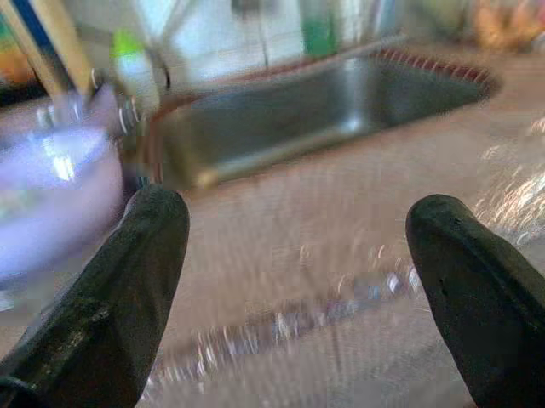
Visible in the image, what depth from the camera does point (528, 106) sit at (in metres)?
0.317

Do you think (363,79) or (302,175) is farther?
(363,79)

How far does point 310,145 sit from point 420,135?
356 millimetres

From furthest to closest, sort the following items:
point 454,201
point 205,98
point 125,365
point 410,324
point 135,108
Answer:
point 205,98, point 135,108, point 410,324, point 454,201, point 125,365

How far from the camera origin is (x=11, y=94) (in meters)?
0.420

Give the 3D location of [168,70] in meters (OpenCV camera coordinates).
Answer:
(-0.189, -0.239, 0.611)

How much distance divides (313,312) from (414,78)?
1.495 ft

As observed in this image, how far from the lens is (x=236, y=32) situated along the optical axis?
617 mm

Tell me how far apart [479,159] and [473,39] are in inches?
14.01

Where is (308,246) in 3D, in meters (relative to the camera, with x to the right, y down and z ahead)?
(0.022, 0.027, 0.217)

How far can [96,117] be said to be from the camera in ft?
1.179

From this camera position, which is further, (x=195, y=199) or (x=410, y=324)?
(x=195, y=199)

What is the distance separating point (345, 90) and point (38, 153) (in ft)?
1.622

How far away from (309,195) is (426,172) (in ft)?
0.293

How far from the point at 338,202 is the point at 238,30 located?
19.51 inches

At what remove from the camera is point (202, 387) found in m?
0.177

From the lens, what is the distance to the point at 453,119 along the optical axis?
0.324 metres

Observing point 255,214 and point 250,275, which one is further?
point 255,214

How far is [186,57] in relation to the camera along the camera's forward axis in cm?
61.0

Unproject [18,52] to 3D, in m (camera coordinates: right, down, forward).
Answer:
(-0.300, -0.179, 0.403)

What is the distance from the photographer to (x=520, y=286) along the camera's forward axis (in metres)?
0.061

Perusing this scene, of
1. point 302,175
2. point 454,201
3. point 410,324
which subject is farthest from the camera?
point 302,175

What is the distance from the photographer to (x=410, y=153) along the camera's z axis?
0.934ft
